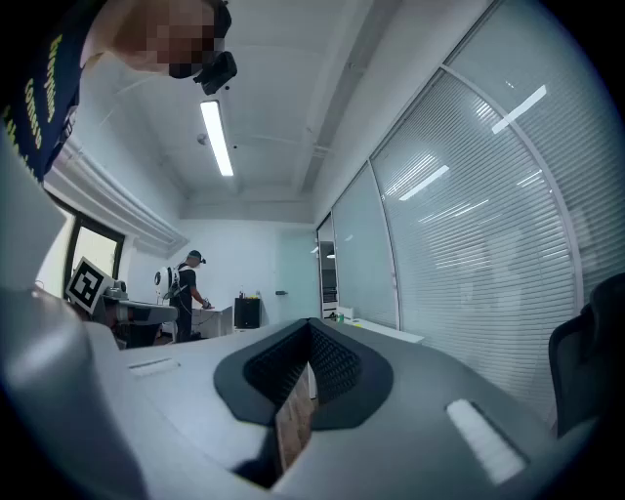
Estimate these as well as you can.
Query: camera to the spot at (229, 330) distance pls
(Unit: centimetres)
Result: ~239.1 centimetres
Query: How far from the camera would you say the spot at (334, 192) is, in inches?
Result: ~91.8 inches
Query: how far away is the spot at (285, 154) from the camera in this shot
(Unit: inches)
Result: ~103.9 inches
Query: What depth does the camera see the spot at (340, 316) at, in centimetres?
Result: ~124.1 centimetres
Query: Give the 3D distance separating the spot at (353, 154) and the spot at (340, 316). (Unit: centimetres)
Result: ~193.3 centimetres
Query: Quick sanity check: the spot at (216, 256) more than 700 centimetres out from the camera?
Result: no
